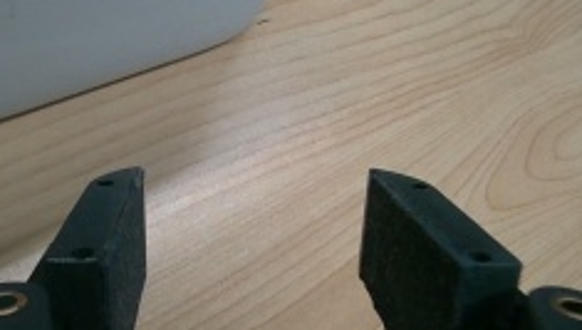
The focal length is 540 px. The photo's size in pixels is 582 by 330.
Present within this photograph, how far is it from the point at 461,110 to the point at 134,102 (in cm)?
13.8

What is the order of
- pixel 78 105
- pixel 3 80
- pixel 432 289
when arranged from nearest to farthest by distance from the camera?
1. pixel 432 289
2. pixel 3 80
3. pixel 78 105

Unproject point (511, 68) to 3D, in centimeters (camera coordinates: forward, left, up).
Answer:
(26.9, -10.0, 4.4)

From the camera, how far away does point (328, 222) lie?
182 mm

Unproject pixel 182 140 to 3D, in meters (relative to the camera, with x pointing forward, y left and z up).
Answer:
(0.176, 0.036, 0.008)

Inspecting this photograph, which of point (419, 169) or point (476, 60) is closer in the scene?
point (419, 169)

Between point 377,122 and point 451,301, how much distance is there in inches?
5.71

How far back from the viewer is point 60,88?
15.6 centimetres

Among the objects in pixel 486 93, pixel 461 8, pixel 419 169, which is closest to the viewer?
pixel 419 169

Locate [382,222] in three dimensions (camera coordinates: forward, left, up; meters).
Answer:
(0.097, -0.015, -0.010)

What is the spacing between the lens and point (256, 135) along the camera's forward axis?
0.189 metres

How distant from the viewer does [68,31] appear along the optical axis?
134mm

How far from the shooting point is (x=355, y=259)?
178 mm

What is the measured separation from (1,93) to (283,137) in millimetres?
95

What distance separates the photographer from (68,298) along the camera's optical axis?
69mm

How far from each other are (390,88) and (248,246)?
10.0cm

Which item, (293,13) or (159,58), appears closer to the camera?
(159,58)

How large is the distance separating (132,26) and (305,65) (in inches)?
3.24

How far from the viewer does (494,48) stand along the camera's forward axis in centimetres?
27.2

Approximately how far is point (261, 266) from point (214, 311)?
0.021 metres

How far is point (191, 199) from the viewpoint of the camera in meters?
0.165

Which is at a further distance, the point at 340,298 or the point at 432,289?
the point at 340,298

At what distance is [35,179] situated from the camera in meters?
0.148
